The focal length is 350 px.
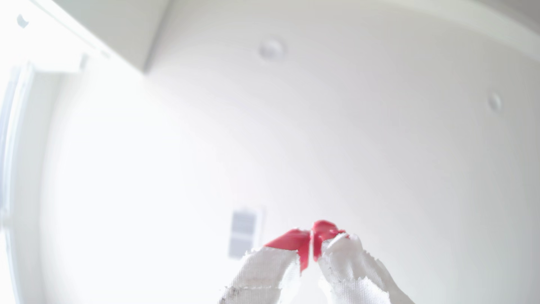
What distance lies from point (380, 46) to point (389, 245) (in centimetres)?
75.8

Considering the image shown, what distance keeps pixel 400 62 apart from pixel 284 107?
0.494 metres

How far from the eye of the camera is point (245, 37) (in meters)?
1.254

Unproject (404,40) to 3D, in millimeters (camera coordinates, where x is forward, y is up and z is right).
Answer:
(1254, 481, 485)

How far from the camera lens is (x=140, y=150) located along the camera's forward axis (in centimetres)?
121.7

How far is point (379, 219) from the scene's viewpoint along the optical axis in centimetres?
120.2

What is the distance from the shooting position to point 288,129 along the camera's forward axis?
122.5cm

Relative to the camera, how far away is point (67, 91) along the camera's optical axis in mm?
1234

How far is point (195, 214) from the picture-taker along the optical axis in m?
1.205

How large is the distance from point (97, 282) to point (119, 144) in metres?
0.614

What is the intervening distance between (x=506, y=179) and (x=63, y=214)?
1.935m

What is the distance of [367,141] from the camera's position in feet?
4.011

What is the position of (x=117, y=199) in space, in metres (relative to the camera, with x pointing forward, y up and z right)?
(1.206, -0.157, -0.648)

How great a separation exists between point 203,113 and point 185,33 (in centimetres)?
35.2

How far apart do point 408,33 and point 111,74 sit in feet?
4.049

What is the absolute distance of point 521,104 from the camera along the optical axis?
1232 mm

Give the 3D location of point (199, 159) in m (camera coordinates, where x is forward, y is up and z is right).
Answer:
(1.216, -0.002, -0.299)

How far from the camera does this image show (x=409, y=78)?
124.1 centimetres
